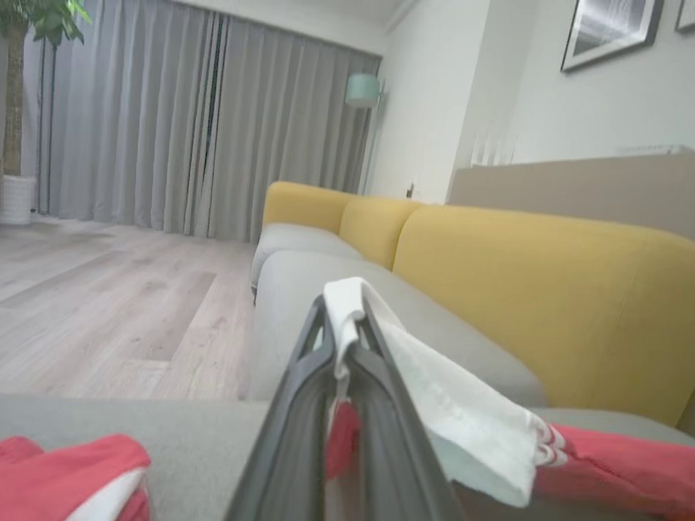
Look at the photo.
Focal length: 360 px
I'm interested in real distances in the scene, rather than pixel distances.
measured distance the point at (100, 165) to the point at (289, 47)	2.03 m
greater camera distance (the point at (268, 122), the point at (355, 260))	The point at (268, 122)
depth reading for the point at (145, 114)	3.14 m
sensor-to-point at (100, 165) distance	3.13 m
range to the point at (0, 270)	1.58 m
